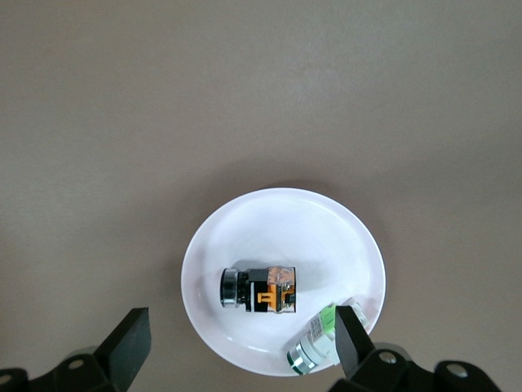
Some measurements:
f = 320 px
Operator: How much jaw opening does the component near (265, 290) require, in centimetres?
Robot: 3.6 cm
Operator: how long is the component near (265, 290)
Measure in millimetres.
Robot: 65 mm
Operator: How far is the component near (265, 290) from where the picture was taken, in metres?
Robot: 0.270 m
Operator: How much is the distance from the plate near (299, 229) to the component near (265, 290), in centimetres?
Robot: 6.2 cm
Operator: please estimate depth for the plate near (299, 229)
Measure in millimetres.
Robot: 288 mm
